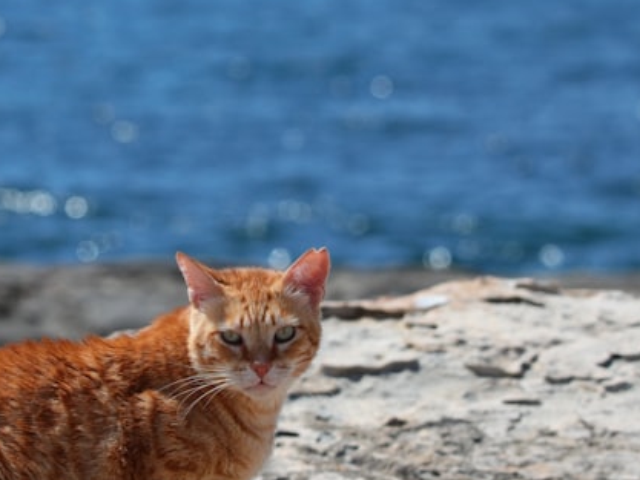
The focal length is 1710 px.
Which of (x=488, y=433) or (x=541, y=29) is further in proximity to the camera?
(x=541, y=29)

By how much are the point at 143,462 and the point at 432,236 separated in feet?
64.7

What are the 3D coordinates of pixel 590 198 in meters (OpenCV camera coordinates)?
(4.29, -0.65, 27.46)

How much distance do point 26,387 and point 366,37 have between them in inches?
2035

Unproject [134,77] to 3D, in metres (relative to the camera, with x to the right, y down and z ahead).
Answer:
(-4.71, -4.12, 43.28)

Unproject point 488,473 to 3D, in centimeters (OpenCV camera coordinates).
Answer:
(64, 89, 652)

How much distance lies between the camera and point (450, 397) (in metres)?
7.04

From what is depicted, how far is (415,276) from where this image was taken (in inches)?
687

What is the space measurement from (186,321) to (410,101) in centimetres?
3495

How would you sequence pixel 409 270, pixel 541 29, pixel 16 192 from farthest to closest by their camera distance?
pixel 541 29
pixel 16 192
pixel 409 270

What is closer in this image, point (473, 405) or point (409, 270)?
point (473, 405)

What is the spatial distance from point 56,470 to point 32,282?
11.6m

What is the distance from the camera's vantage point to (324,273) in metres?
5.21

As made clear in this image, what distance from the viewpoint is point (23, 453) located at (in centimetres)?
458

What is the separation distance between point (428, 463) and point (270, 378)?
178cm

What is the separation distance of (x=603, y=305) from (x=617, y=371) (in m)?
0.83

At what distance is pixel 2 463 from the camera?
4531 mm

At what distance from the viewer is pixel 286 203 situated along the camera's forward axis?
1062 inches

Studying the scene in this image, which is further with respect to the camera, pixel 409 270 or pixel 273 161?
pixel 273 161

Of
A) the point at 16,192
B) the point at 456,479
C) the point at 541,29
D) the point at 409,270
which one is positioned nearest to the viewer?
the point at 456,479

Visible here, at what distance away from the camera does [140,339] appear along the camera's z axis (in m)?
5.09

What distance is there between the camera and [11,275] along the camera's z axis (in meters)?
16.4

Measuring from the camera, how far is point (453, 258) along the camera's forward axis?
22998 millimetres
